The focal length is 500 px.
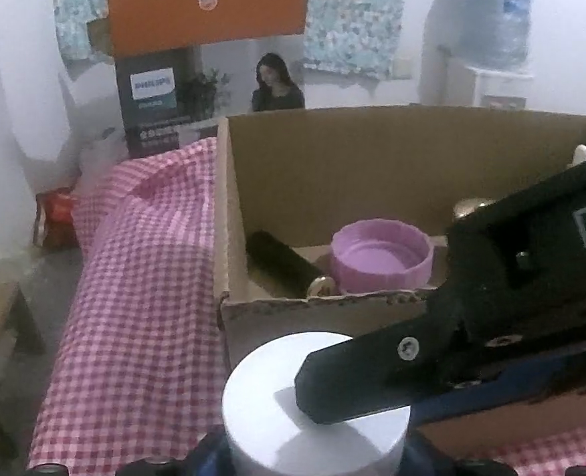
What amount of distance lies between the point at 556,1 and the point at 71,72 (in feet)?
6.039

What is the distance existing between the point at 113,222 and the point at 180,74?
2.397ft

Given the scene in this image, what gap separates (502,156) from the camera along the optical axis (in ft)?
1.208

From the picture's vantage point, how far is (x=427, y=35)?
174.2 cm

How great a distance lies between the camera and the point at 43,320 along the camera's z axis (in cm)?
103.8

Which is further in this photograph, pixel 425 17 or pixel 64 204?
pixel 425 17

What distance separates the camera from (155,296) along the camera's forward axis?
33.9 cm

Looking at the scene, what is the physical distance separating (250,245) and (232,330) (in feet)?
0.684

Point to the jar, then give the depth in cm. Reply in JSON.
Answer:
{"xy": [315, 449], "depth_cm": 10.8}

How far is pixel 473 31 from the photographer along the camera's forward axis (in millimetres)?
1619

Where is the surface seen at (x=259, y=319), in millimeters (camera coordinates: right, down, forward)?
(-10, 25, 156)

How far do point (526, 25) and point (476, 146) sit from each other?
1.526 meters

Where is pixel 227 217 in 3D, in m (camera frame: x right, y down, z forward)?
(-0.028, -0.009, 0.214)

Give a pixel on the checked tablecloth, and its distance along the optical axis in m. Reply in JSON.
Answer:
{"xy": [128, 348], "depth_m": 0.296}

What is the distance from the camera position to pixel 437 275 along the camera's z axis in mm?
352

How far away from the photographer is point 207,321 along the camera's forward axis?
31.5 cm

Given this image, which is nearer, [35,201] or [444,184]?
[444,184]

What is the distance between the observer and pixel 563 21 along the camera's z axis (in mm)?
1710

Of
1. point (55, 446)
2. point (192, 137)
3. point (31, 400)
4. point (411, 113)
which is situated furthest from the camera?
point (192, 137)
